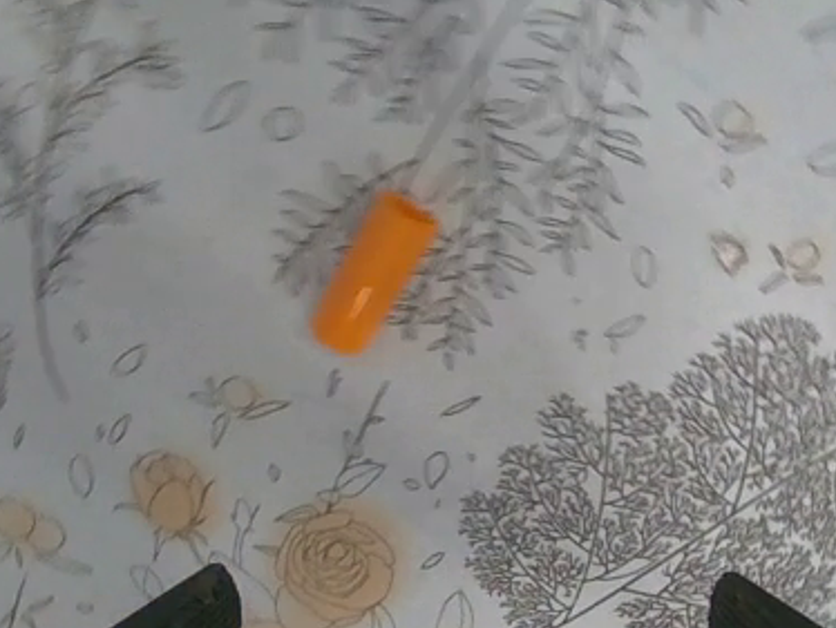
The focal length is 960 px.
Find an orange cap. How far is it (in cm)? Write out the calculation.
Position in the image: (399, 226)
Edge pixels: (333, 347), (413, 204)
Span in the image = √((413 - 333)² + (347 - 204)²) = 164 px
Real span ≈ 3.1 cm
Distance = focal length · real span / span in the image = 960 · 3.1 / 164 = 18.1 cm
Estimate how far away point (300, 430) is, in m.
0.202
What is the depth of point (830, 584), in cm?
20.8
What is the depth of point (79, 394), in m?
0.203
